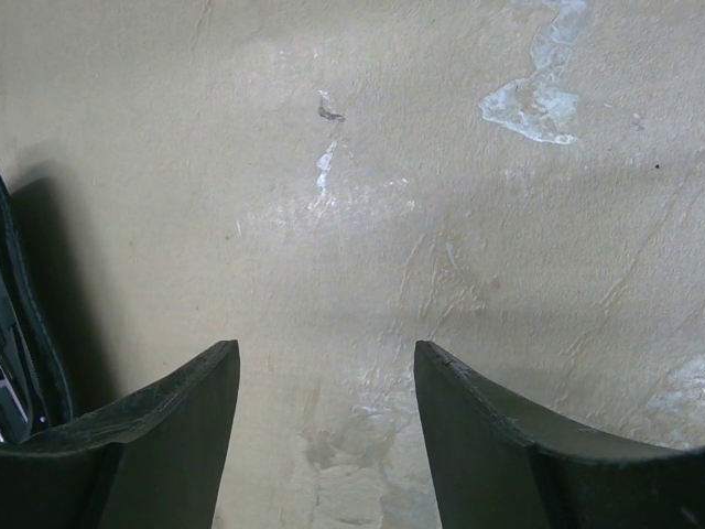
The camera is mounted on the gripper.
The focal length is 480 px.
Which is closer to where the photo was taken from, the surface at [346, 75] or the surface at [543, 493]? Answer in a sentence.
Pretty sure it's the surface at [543, 493].

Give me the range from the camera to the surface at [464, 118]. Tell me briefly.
About 174 millimetres.

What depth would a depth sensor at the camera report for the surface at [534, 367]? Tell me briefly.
Depth: 173 millimetres.

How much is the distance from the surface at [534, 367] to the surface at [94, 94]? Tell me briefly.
Straight line: 258 millimetres.

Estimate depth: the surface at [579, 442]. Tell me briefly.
Approximately 73 millimetres.

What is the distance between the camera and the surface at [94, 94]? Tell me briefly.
255 millimetres, roughly.

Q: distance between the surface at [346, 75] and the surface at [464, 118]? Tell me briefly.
Around 51 millimetres.

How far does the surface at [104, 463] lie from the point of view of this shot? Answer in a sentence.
I'd say 59 millimetres.

